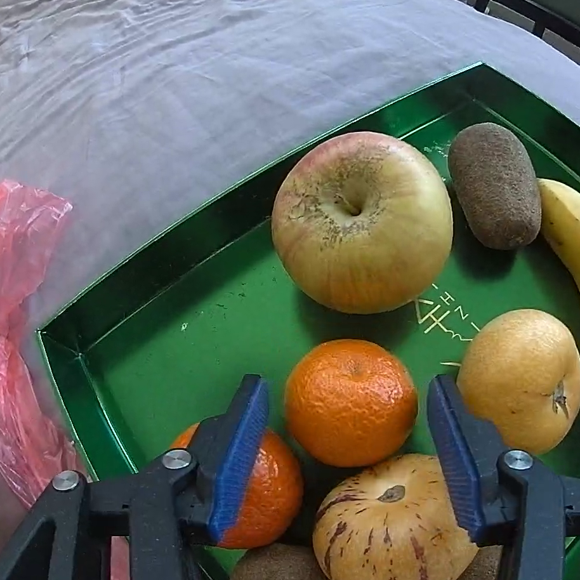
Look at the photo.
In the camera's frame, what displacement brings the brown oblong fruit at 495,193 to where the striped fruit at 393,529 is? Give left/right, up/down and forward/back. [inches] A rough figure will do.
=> left 2; down 4; back 3
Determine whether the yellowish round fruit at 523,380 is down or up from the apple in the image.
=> down
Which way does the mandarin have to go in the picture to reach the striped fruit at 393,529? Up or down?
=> down
